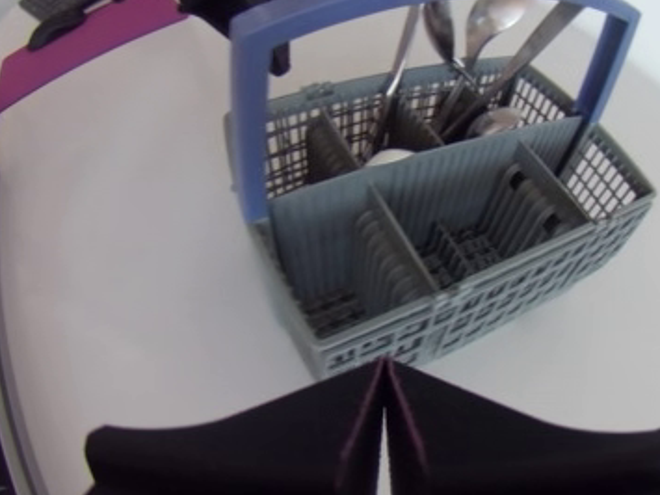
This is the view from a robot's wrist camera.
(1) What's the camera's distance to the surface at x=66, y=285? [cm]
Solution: 30.7 centimetres.
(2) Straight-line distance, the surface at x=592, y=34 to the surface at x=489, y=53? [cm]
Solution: 27.1 centimetres.
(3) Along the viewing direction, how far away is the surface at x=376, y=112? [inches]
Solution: 11.4 inches.
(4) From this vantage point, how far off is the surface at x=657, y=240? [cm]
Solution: 31.9 centimetres.
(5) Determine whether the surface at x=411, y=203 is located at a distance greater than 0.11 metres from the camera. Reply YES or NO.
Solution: YES.
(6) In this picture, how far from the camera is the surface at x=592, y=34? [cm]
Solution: 56.3 centimetres.
